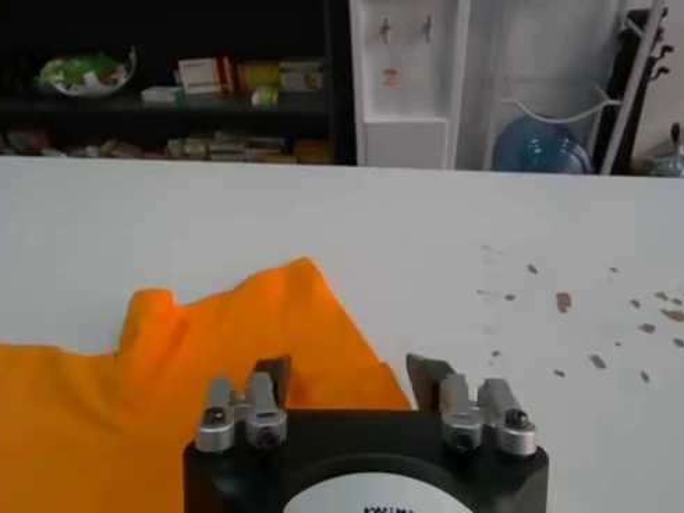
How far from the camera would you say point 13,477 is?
0.207 m

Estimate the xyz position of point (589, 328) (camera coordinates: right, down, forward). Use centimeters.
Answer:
(13.5, 3.9, 25.5)

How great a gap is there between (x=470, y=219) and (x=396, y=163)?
42.40 inches

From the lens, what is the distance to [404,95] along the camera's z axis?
4.231 ft

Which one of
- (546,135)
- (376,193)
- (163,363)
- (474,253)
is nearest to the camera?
(163,363)

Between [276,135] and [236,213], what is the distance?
1459 millimetres

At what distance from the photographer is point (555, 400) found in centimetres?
22.2

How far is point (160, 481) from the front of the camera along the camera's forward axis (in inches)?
7.95

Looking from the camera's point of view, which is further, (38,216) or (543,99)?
(543,99)

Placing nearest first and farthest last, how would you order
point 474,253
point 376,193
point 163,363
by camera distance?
1. point 163,363
2. point 474,253
3. point 376,193

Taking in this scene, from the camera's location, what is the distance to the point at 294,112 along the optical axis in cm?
143.2

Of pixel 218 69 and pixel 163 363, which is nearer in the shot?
pixel 163 363

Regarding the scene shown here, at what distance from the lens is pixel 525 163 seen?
1.408 meters

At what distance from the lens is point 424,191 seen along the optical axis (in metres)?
0.375

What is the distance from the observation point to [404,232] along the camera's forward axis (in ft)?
1.098

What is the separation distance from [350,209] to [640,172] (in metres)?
1.532

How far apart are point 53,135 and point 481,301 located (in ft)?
7.459

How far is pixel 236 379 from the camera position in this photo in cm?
24.4

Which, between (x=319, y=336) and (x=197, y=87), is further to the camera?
(x=197, y=87)

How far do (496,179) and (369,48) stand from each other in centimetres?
95.3

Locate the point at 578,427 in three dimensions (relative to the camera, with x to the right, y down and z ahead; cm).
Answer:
(10.7, 7.7, 21.1)

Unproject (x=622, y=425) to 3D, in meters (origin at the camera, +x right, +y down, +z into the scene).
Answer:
(0.126, 0.076, 0.210)

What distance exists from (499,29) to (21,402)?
1548 mm
